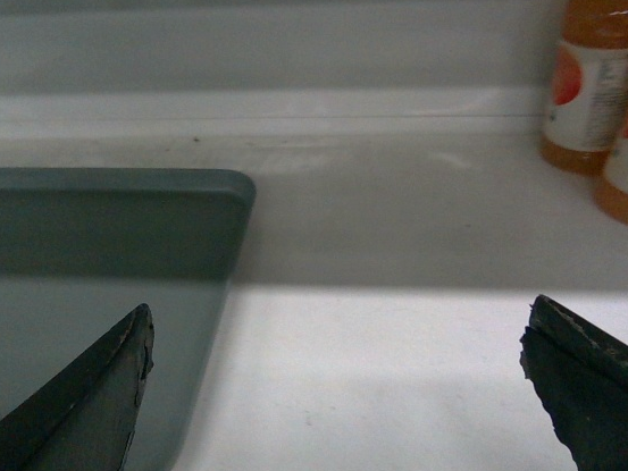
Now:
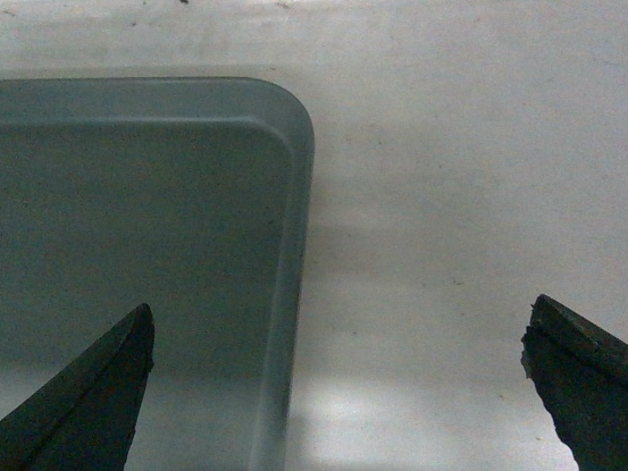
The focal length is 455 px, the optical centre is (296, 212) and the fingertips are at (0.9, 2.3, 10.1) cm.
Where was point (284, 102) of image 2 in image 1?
[244, 180]
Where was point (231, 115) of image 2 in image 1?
[217, 186]
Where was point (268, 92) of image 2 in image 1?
[237, 177]
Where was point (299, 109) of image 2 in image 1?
[251, 183]
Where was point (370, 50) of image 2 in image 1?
[292, 165]
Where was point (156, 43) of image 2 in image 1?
[178, 159]
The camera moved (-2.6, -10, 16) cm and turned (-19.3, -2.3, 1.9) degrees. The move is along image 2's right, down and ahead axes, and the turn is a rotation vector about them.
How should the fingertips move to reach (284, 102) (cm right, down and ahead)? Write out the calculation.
Match in image 1: (244, 180)
Lens distortion: small
With the camera's turn undone = (244, 180) rotated by (19.3, 2.3, -1.9) degrees = (255, 18)
Parallax in y = 18 - 102 = -84 px
Pixels from centre = 18 - 212 = -194 px
Depth = (focal length * move down - pixels from centre * move ahead) / parallax = (455 * (-10) - (-194) * 16) / (-84) = (-4550 - (-3104)) / (-84) = -1446 / (-84) = 17.2 cm
Right of the camera = (x - centre x) * depth / focal length = (284 - 296) * 17.2 / 455 = -0.5 cm
Down from the camera = (y - centre y) * depth / focal length = (102 - 212) * 17.2 / 455 = -4.2 cm
Offset = (right, down, depth) - fingertips = (-0.5, -4.2, 17.2) - (0.9, 2.3, 10.1) = (-1.4, -6.5, 7.1) cm
Between the fingers? no
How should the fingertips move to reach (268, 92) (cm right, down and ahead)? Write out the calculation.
Match in image 1: (237, 177)
Lens distortion: small
With the camera's turn undone = (237, 177) rotated by (19.3, 2.3, -1.9) degrees = (247, 15)
Parallax in y = 15 - 92 = -77 px
Pixels from centre = 15 - 212 = -197 px
Depth = (focal length * move down - pixels from centre * move ahead) / parallax = (455 * (-10) - (-197) * 16) / (-77) = (-4550 - (-3152)) / (-77) = -1398 / (-77) = 18.2 cm
Right of the camera = (x - centre x) * depth / focal length = (268 - 296) * 18.2 / 455 = -1.1 cm
Down from the camera = (y - centre y) * depth / focal length = (92 - 212) * 18.2 / 455 = -4.8 cm
Offset = (right, down, depth) - fingertips = (-1.1, -4.8, 18.2) - (0.9, 2.3, 10.1) = (-2.0, -7.1, 8.1) cm
Between the fingers? no
